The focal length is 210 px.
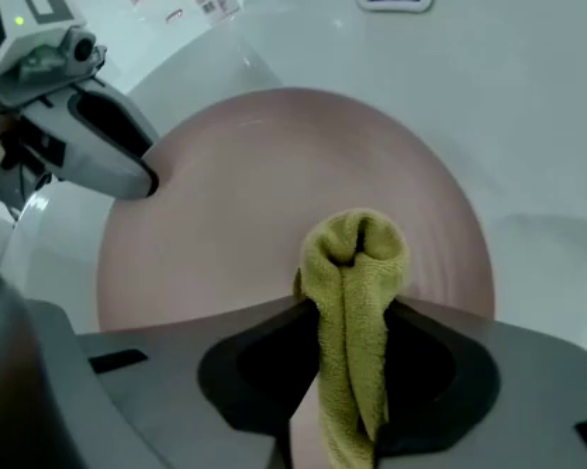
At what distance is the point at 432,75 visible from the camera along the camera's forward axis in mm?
79

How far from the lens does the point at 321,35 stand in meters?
0.13

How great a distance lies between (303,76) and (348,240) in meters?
0.19

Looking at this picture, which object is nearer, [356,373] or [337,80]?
[356,373]

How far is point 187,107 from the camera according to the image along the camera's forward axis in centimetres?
28.4

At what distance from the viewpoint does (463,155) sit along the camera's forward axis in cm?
9.3

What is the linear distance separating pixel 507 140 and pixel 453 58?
52 mm

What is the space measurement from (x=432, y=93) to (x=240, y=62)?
298 mm

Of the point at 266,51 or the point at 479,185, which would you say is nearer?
the point at 479,185

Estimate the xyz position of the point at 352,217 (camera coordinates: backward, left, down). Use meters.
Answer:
(-0.091, -0.026, -0.007)

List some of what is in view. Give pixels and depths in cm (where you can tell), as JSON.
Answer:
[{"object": "yellow cloth", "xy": [354, 254], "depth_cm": 9.3}, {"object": "pink plate", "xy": [282, 192]}]

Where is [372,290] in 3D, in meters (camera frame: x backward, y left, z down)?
(-0.082, -0.031, 0.024)

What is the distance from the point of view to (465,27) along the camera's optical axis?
48mm

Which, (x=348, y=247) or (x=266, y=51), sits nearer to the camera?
(x=348, y=247)

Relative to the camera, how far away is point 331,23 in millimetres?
110

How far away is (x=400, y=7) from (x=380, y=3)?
0.01 metres

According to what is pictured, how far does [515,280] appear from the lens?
0.08 m

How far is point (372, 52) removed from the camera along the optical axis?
0.10 m
